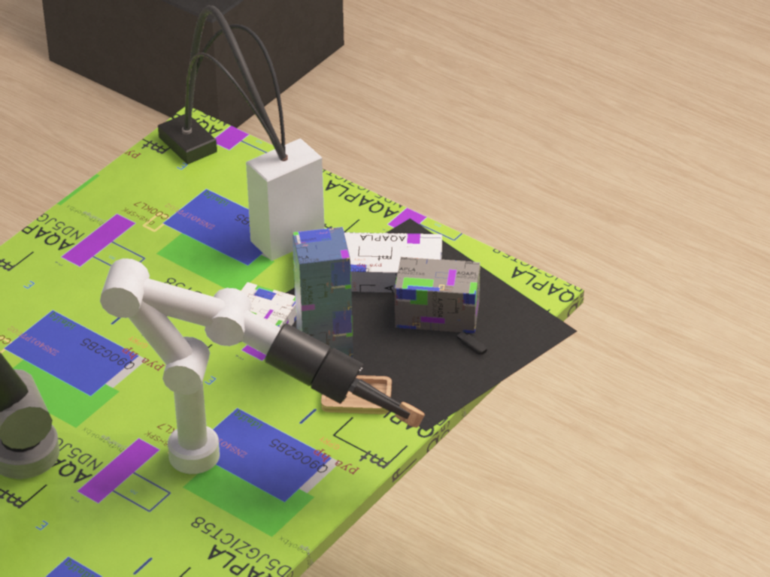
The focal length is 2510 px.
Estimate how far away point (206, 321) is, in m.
3.344
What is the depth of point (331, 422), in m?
3.535
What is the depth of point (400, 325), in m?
3.678
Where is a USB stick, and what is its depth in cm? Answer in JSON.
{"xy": [472, 343], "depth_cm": 363.9}
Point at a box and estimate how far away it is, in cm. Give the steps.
Position in the image: (324, 287)
Opposite edges: (296, 294), (350, 292)
Size in the image = sqrt((350 - 296)^2 + (294 - 292)^2) = 54 px
Physical size: about 7.7 cm
Distance = focal length * physical size / size in the image = 2510 * 7.7 / 54 = 357.9 cm
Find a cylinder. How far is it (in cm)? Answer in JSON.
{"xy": [413, 416], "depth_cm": 335.5}
